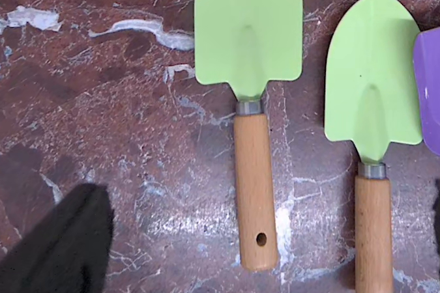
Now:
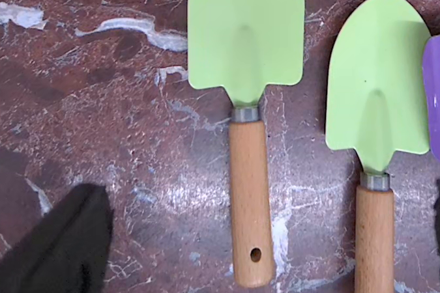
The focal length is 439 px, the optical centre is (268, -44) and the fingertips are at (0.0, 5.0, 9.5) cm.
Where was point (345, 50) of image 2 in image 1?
[341, 47]
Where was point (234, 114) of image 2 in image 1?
[238, 108]
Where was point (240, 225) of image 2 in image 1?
[246, 213]
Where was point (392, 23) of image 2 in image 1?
[384, 21]
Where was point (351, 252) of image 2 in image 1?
[351, 241]
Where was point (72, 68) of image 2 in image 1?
[85, 67]
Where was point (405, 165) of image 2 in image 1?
[400, 155]
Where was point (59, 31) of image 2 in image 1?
[73, 32]
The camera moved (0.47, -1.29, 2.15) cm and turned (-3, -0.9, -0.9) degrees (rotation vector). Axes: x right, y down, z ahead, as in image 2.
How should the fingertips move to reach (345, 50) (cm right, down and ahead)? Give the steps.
Same point in image 1: (341, 47)
Lens distortion: small
Without the rotation = (341, 47) rotated by (3, 0.9, 0.9) degrees = (346, 25)
Shift in y = 25 − 50 = -25 px
Pixels from centre = 25 − (-44) = 69 px
Depth = (focal length × move down − pixels from centre × move ahead) / shift = (439 × (-1.29) − 69 × 2.15) / (-25) = (-566.31 − 148.35) / (-25) = -714.66 / (-25) = 28.6 cm
Right of the camera ≈ 5.0 cm
Down from the camera ≈ 5.7 cm
From the fingertips = (right, down, depth) − fingertips = (5.0, 5.7, 28.6) − (0.0, 5.0, 9.5) = (5.0, 0.7, 19.1) cm
Between the fingers? no
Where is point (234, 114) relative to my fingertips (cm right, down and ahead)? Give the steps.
Same point in image 1: (238, 108)
Lens distortion: small
Without the rotation = (238, 108) rotated by (3, 0.9, 0.9) degrees = (243, 82)
Shift in y = 82 − 114 = -32 px
Pixels from centre = 82 − (-44) = 126 px
Depth = (focal length × move down − pixels from centre × move ahead) / shift = (439 × (-1.29) − 126 × 2.15) / (-32) = (-566.31 − 270.9) / (-32) = -837.21 / (-32) = 26.2 cm
Right of the camera ≈ -2.1 cm
Down from the camera ≈ 8.8 cm
From the fingertips = (right, down, depth) − fingertips = (-2.1, 8.8, 26.2) − (0.0, 5.0, 9.5) = (-2.1, 3.8, 16.7) cm
Between the fingers? no
